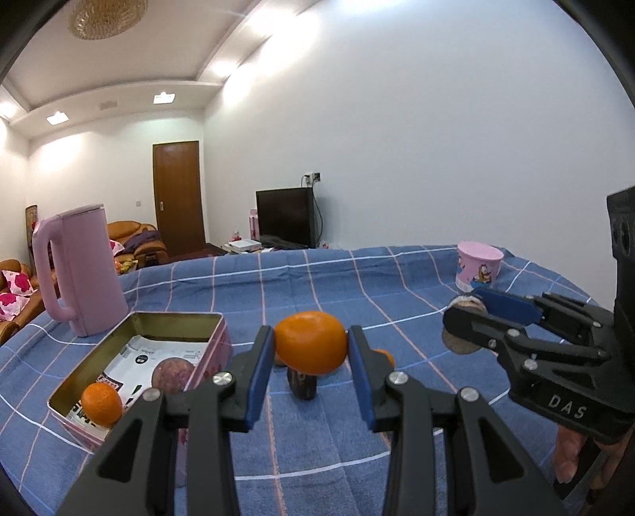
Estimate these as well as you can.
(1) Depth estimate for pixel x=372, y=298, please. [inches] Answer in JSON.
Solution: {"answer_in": 16.2}
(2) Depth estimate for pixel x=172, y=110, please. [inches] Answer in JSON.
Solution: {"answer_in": 123.8}
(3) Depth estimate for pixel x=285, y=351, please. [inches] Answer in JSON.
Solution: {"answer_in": 4.5}
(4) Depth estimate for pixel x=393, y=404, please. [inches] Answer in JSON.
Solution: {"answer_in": 2.7}
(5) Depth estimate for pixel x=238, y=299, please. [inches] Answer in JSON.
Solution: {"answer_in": 16.1}
